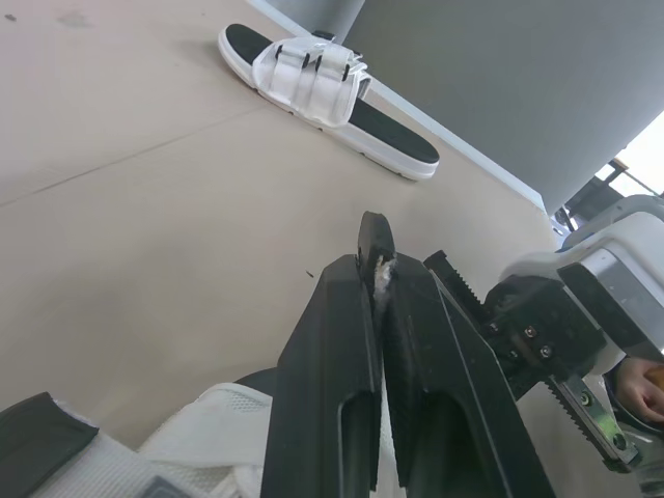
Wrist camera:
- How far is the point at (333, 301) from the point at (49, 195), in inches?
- Around 7.5 in.
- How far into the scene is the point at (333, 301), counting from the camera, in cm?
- About 7.1 cm.
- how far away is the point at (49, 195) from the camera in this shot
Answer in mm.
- Depth: 197 mm.
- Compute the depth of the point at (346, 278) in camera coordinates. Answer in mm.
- Roughly 78 mm.
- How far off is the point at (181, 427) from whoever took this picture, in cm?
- 13.6 cm or so.
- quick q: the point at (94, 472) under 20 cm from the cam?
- Yes
